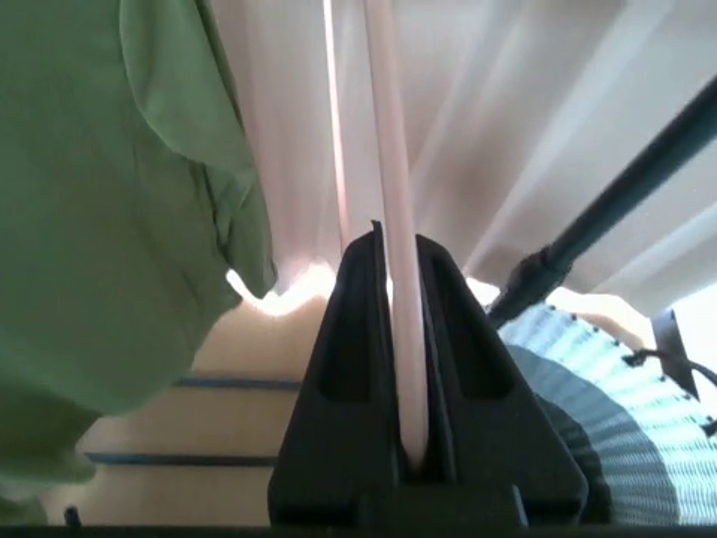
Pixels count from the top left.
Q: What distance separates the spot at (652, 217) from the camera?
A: 917 mm.
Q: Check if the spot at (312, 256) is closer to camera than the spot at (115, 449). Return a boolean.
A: False
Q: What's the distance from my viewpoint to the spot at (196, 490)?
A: 959 mm.
